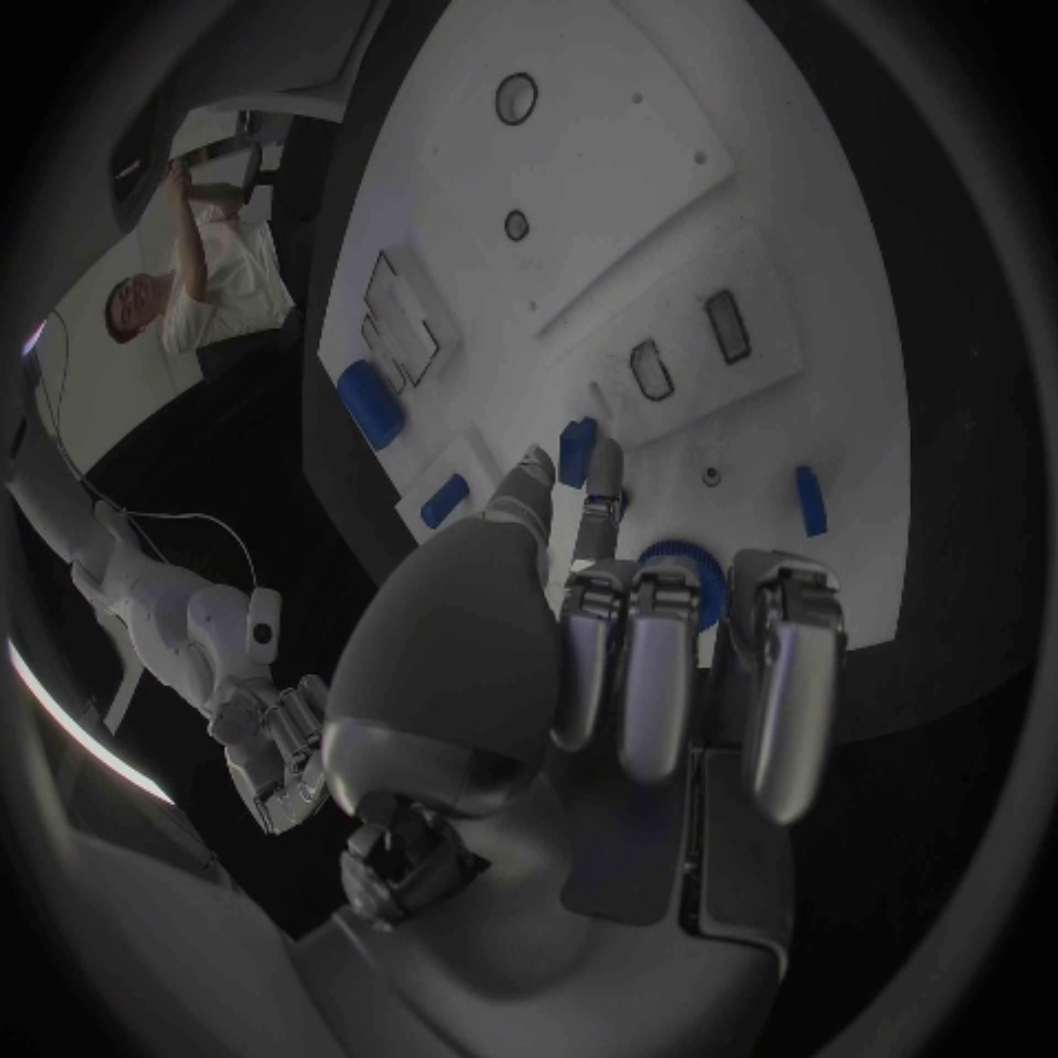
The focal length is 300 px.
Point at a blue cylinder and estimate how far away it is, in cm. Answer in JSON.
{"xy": [362, 391], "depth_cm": 20.6}
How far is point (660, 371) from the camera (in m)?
0.12
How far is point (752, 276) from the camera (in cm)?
7.9
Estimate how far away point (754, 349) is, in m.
0.09
